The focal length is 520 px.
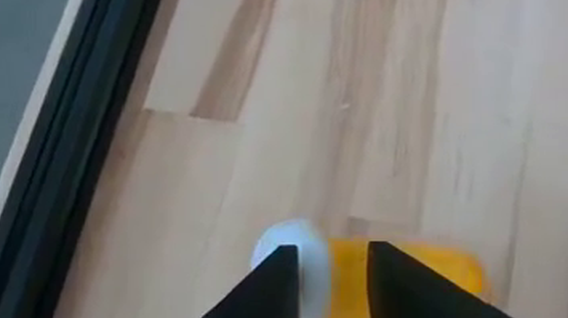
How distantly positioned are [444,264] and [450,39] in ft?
0.258

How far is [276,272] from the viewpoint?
8.9 cm

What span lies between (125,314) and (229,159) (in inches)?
2.52

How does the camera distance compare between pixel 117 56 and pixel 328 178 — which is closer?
pixel 328 178

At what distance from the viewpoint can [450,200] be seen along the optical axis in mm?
162

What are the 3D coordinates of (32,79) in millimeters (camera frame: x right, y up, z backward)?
(-631, 201, -1300)

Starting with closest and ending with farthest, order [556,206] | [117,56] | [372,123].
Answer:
[556,206] < [372,123] < [117,56]

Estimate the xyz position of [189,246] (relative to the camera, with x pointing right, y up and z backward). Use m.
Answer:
(-0.032, -0.030, -0.177)

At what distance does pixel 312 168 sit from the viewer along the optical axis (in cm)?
17.6

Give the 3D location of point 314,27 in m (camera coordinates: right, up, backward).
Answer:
(0.011, 0.048, -0.193)

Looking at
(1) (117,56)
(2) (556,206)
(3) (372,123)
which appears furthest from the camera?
(1) (117,56)

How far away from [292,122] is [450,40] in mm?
61

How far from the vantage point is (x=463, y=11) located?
0.181 m

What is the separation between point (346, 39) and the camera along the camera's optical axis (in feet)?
0.618

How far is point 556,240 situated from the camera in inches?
5.95

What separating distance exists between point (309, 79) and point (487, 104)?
0.061m

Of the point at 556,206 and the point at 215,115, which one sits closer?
the point at 556,206

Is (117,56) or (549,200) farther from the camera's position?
(117,56)

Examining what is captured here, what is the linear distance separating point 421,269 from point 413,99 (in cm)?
9.6

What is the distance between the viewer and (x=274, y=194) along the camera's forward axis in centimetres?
17.6

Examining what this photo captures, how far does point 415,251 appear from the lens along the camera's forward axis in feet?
0.510

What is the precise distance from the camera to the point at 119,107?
0.200 metres

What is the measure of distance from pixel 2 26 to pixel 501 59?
59.02 inches
